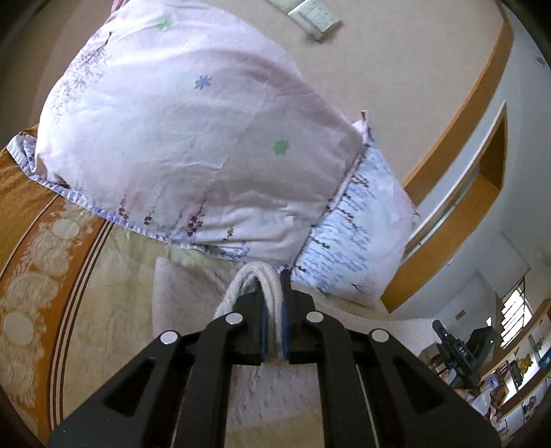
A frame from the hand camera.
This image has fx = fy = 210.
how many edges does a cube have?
a cube has 12 edges.

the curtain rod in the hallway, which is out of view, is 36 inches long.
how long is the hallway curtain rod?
the hallway curtain rod is 36 inches long.

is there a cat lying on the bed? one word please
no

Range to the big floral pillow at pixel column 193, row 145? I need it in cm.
Approximately 21.3 cm

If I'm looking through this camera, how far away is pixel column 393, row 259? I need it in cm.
Approximately 52.8 cm

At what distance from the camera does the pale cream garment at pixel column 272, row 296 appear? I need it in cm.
Approximately 9.5 cm

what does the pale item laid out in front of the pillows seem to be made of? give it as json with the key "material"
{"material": "fabric"}

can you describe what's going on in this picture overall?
it's a tilted indoor view of what looks like a bed, with pale flower-print pillows at the back and a patterned yellow and brown cover. a light cream piece of cloth is laid out in front, with dark robotic or tripod-like parts over it. there's a cluttered area with a bright window off to the right.

